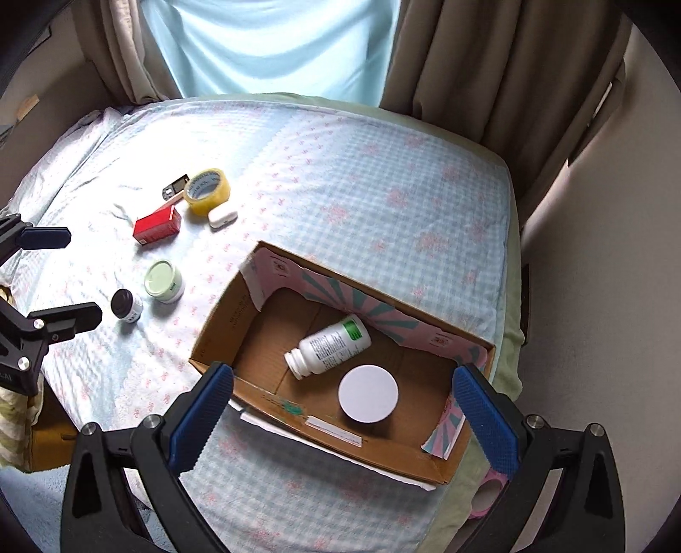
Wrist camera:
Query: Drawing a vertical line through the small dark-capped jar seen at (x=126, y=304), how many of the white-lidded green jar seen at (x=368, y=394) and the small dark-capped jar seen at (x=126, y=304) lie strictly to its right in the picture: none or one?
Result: one
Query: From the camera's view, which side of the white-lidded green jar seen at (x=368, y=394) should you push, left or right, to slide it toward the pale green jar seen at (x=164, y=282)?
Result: right
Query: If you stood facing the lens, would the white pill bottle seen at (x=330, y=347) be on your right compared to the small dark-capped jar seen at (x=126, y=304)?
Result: no
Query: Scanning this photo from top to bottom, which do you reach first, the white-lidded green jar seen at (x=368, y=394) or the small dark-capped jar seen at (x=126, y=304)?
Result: the small dark-capped jar
